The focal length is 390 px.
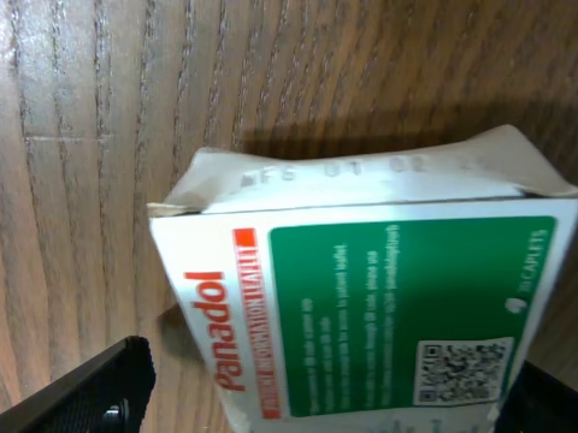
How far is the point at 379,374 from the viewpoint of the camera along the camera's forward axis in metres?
0.063

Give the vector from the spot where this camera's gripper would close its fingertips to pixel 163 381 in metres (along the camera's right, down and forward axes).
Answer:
(-0.037, 0.014, 0.018)

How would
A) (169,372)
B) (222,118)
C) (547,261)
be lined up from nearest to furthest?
(547,261)
(222,118)
(169,372)

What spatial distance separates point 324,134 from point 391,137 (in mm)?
12

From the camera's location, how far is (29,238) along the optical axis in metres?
0.089

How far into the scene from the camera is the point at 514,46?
0.063 meters

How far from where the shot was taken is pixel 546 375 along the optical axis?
6.8 centimetres

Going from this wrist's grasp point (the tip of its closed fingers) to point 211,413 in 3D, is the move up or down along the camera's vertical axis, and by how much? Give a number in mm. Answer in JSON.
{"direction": "down", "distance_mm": 26}

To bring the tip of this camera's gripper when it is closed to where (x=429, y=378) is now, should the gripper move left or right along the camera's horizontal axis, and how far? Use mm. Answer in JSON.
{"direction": "right", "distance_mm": 23}

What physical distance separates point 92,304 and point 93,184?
0.115 ft

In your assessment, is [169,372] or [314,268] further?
[169,372]

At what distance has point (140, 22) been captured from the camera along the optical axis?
64 mm

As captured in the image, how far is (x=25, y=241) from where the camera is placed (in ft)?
0.292

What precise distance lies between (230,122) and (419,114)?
0.034m

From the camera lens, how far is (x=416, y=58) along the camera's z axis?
6.4 centimetres

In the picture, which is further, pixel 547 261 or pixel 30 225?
pixel 30 225

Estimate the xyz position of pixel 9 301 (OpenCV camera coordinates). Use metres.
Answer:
(-0.071, 0.022, 0.100)

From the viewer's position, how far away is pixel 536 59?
0.063 metres

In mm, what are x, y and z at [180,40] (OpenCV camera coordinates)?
(-18, -29, 65)

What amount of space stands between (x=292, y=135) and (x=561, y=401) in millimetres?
63

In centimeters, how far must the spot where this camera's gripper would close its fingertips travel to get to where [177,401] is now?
4.6

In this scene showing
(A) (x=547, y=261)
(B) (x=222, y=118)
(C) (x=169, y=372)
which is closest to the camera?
(A) (x=547, y=261)

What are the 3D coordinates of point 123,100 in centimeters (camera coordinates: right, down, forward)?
(-3.0, -2.1, 7.1)

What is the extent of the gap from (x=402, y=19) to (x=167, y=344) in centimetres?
9.3

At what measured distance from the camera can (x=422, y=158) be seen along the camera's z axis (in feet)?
0.171

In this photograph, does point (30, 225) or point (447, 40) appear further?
point (30, 225)

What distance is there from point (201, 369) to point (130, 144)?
6.6 cm
